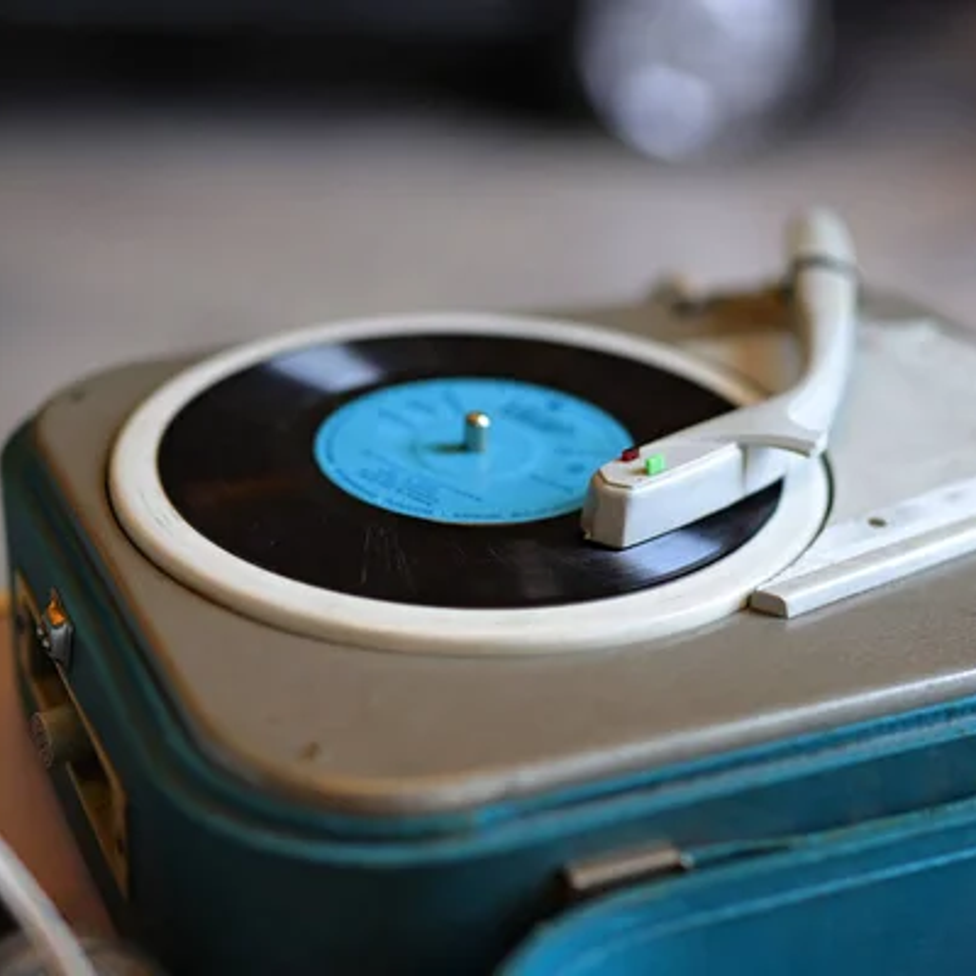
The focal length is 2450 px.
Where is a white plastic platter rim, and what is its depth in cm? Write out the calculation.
Position in the image: (445, 620)
Edges: (113, 494), (806, 542)
Size in the image = sqrt((806 - 113)^2 + (542 - 494)^2) = 695 px
True size ≈ 18.1 cm
Depth = focal length * true size / size in the image = 2450 * 18.1 / 695 = 63.8 cm
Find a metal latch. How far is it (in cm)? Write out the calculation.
Position in the image: (623, 869)
Edges: (564, 882), (686, 857)
Size in the image = sqrt((686 - 564)^2 + (882 - 857)^2) = 125 px
True size ≈ 2.9 cm
Depth = focal length * true size / size in the image = 2450 * 2.9 / 125 = 56.8 cm
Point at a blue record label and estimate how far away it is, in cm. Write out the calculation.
Position in the image: (469, 452)
Edges: (315, 450), (630, 445)
Size in the image = sqrt((630 - 315)^2 + (450 - 445)^2) = 315 px
True size ≈ 9.2 cm
Depth = focal length * true size / size in the image = 2450 * 9.2 / 315 = 71.6 cm
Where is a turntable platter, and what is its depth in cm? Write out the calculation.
Position in the image: (442, 486)
Edges: (115, 467), (823, 511)
Size in the image = sqrt((823 - 115)^2 + (511 - 467)^2) = 709 px
True size ≈ 20.0 cm
Depth = focal length * true size / size in the image = 2450 * 20.0 / 709 = 69.1 cm
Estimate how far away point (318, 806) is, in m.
0.569
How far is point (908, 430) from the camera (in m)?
0.756
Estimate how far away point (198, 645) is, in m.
0.611
